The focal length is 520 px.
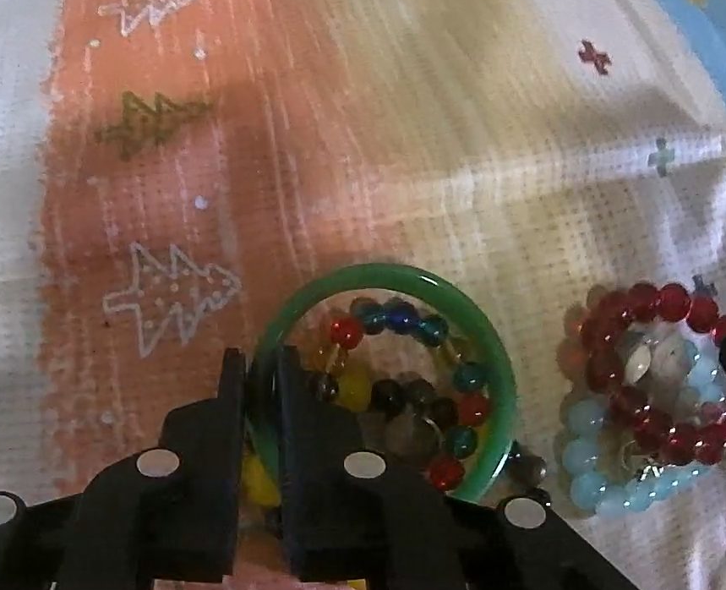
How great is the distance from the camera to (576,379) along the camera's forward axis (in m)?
0.155

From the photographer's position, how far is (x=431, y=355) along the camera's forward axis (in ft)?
0.498

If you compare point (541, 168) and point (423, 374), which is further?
point (541, 168)

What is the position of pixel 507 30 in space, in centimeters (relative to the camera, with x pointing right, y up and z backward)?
(6.7, 11.1, -19.8)

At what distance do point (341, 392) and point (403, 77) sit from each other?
116mm

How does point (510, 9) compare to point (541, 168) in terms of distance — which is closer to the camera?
point (541, 168)

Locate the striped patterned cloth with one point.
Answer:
(166, 105)

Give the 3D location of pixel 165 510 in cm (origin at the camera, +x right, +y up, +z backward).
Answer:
(-2.7, -3.2, -6.7)

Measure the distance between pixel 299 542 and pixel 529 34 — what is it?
215mm

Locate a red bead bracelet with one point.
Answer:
[639,325]

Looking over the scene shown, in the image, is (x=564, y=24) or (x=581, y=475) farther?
(x=564, y=24)

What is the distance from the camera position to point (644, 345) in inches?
5.88

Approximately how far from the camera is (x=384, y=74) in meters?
0.181

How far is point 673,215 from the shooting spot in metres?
0.179

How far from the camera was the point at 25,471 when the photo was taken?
0.117 metres

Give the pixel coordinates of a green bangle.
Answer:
(491, 350)

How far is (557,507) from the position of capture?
0.143 m

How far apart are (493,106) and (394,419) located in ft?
0.384

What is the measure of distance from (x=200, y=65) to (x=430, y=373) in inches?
5.33

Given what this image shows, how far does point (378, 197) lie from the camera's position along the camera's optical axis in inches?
6.44
